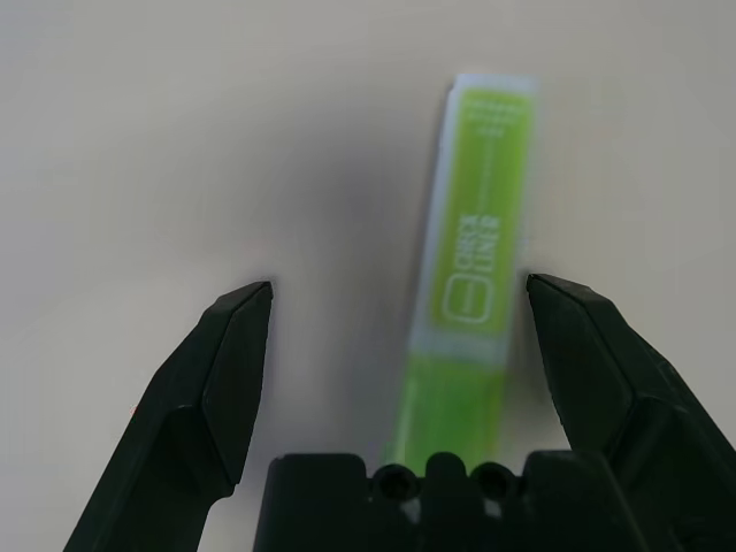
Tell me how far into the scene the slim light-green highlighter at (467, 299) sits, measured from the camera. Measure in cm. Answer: 12.8 centimetres
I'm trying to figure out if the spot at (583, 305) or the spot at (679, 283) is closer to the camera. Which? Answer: the spot at (583, 305)
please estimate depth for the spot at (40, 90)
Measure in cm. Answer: 13.2 centimetres
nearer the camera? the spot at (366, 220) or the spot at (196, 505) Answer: the spot at (196, 505)
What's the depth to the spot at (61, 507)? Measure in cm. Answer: 12.2 centimetres
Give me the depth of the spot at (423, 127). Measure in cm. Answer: 13.1 centimetres
